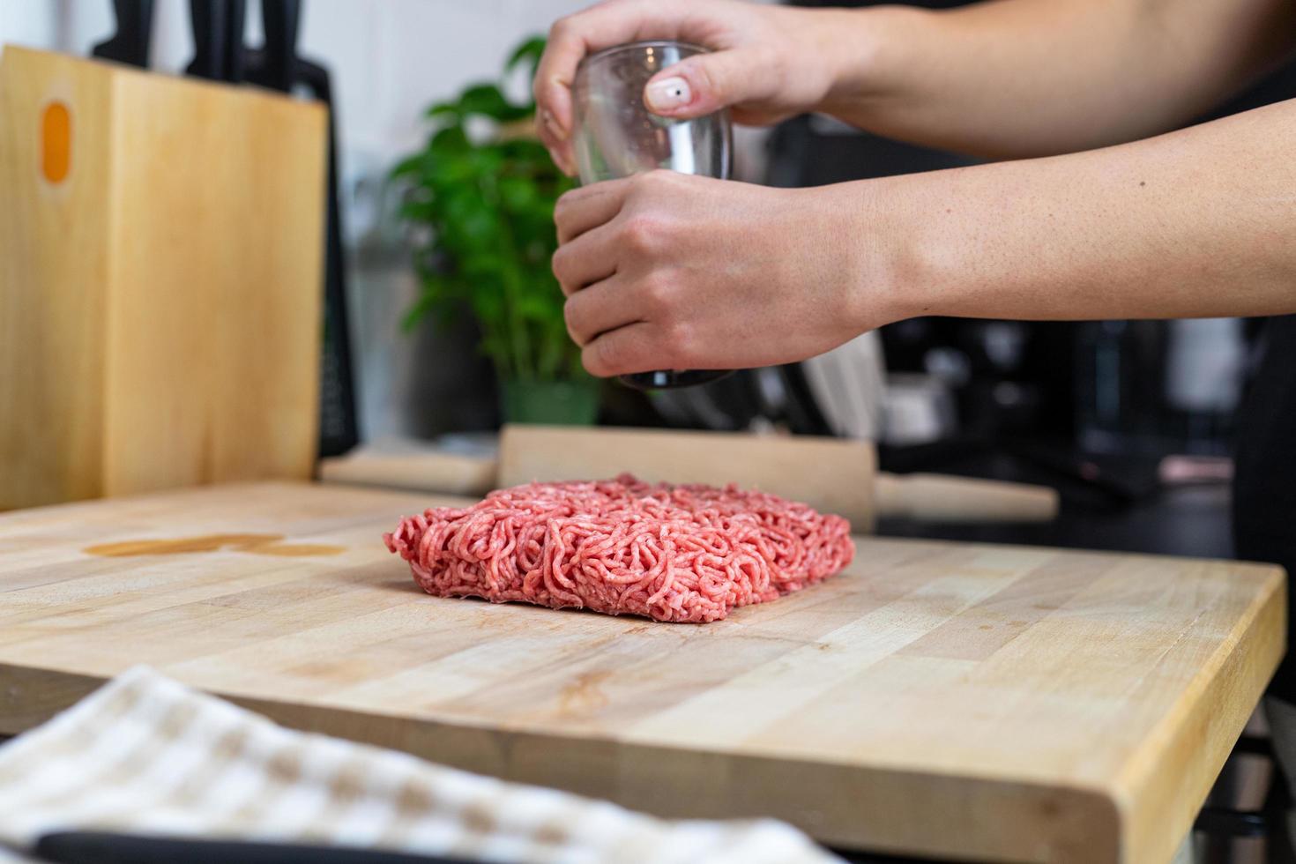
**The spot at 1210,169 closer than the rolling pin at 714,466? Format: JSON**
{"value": true}

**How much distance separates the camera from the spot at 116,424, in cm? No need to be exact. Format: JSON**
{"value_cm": 112}

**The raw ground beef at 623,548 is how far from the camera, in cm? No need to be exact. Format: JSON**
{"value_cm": 84}

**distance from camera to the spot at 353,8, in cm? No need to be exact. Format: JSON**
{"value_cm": 148}

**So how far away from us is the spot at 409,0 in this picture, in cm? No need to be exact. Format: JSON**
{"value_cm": 155}

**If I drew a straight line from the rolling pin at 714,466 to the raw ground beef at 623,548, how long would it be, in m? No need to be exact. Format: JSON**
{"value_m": 0.30}

